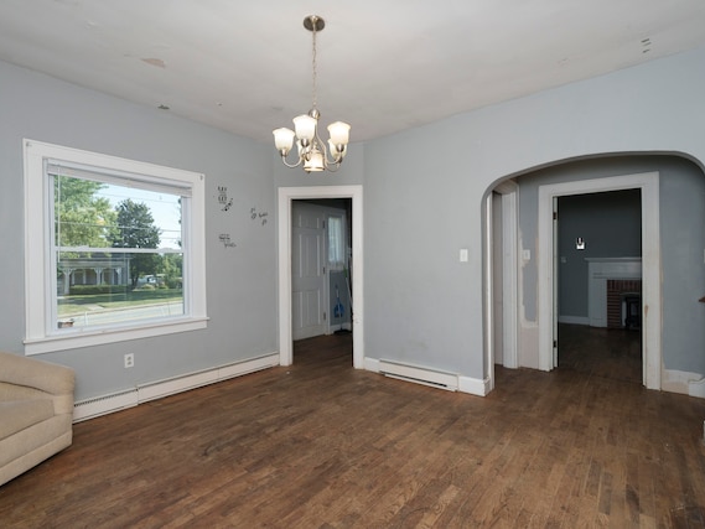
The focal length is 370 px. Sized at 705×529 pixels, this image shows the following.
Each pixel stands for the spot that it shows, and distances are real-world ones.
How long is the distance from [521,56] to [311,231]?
14.1 feet

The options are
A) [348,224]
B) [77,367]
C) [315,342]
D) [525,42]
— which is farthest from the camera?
[348,224]

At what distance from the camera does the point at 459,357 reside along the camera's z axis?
3734mm

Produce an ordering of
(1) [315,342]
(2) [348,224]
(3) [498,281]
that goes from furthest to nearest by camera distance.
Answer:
(2) [348,224] → (1) [315,342] → (3) [498,281]

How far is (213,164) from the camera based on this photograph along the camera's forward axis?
405 cm

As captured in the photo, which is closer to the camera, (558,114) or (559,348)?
(558,114)

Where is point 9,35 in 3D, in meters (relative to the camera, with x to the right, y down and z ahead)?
(-2.24, -1.49, 2.40)

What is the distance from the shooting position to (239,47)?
252cm

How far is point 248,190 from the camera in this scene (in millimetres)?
4373

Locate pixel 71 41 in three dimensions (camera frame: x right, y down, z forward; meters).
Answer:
(-1.88, -1.49, 2.47)

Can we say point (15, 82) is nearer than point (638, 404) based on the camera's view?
Yes

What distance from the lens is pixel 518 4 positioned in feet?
6.96

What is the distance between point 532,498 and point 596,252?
6806mm

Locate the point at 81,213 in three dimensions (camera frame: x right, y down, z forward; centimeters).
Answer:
(-233, -44, 317)

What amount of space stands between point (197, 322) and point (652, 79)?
447 centimetres

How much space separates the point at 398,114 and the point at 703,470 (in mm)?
3509

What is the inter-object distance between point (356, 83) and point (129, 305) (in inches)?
115

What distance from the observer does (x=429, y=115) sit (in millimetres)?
3712

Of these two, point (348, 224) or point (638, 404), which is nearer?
point (638, 404)

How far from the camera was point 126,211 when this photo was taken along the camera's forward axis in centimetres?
347

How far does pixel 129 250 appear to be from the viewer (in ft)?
11.5

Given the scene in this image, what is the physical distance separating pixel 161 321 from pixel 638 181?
4950 mm

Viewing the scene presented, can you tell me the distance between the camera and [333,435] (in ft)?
9.12
